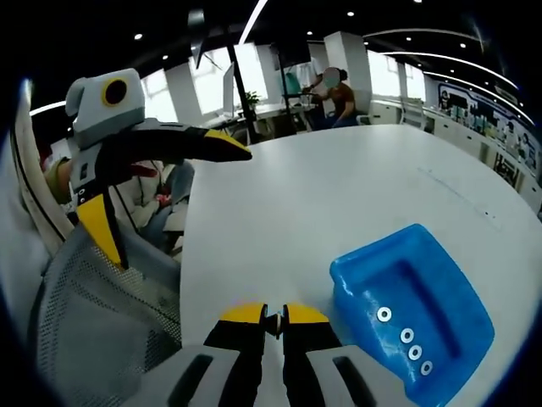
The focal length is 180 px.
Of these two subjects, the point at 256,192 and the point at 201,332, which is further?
the point at 256,192

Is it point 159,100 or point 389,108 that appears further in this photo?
point 159,100

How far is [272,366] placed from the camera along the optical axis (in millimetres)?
120

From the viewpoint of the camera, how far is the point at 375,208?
0.257m

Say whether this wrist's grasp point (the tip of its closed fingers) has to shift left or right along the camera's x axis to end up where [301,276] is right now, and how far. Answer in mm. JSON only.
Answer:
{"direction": "right", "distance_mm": 27}

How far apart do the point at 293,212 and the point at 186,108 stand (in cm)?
416.0

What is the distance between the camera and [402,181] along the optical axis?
0.303 metres

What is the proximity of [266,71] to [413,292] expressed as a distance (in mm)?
4381

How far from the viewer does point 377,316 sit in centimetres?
13.3

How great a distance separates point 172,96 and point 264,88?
208.7 cm

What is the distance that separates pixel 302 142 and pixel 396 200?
407mm

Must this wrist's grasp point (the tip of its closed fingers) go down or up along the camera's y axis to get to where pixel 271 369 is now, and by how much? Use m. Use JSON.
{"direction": "down", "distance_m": 0.075}

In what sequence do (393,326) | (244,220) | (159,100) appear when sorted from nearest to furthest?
(393,326) → (244,220) → (159,100)

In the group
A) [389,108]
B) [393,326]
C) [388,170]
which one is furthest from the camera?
[389,108]

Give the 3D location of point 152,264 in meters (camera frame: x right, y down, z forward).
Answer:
(-0.165, 0.065, 0.195)

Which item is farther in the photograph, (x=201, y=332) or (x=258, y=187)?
(x=258, y=187)

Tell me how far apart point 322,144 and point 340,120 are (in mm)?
1520

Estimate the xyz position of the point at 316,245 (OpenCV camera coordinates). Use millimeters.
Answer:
(55, 37, 225)

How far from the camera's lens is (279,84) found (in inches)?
58.12

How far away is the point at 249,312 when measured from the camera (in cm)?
8.6

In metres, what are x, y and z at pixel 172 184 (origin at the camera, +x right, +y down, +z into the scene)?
(-0.573, -0.186, 0.883)

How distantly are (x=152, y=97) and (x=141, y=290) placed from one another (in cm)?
445.6

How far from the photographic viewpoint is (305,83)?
1890 millimetres

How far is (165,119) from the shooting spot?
3.030 metres

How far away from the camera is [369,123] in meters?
1.721

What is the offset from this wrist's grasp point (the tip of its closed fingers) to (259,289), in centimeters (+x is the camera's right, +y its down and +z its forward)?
(-2.0, 2.0, 6.4)

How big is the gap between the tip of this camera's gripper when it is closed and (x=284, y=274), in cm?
7.5
